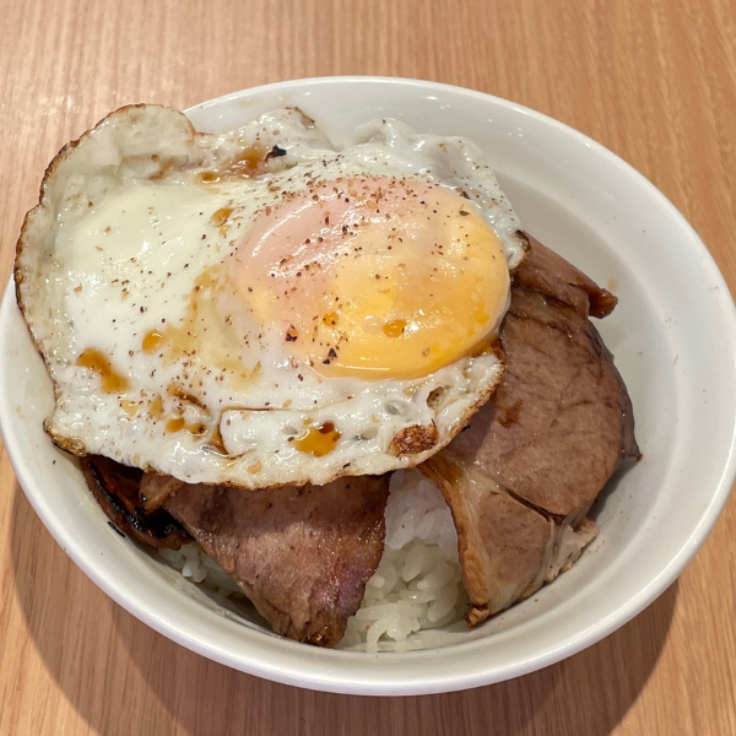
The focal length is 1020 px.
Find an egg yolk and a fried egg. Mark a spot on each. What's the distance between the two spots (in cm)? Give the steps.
Egg yolk: at (374, 277), depth ≈ 18.4 cm
Fried egg: at (265, 293), depth ≈ 18.5 cm
Gap in the image plane ≈ 2.0 cm
Depth gap = 18.5 - 18.4 = 0.1 cm
Distance = sqrt(gap in the image plane^2 + depth gap^2) = sqrt(2.0^2 + 0.1^2) = 2.0 cm
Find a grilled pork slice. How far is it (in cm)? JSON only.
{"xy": [537, 442], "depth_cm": 18.8}
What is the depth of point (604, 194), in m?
0.209
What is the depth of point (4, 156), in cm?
25.5
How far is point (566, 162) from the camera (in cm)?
21.3
